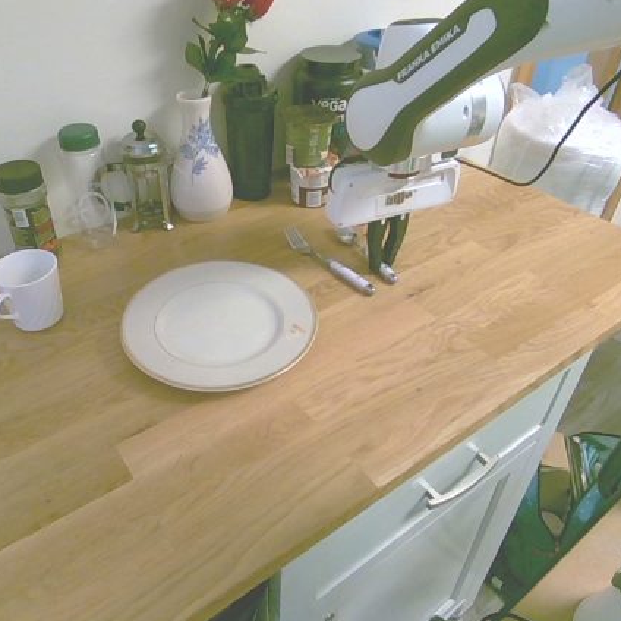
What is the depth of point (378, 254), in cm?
84.3
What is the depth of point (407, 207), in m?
0.81
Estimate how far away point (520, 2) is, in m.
0.44
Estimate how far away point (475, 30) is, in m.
0.47
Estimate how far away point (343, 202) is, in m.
0.76
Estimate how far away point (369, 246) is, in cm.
85.1
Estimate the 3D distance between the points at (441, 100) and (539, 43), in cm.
9.4
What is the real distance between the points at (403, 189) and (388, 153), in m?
0.20
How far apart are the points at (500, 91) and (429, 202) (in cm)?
22.2
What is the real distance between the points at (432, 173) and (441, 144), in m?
0.18
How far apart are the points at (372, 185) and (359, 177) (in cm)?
2.8
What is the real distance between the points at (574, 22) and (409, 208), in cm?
38.7
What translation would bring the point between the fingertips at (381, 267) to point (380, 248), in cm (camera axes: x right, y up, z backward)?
-1.1, 2.7, 3.8
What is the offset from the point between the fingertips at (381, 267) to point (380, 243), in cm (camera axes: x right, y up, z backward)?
-1.2, 3.3, 4.3
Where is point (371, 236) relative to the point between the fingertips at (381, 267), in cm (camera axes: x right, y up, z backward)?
-2.4, 4.4, 4.1
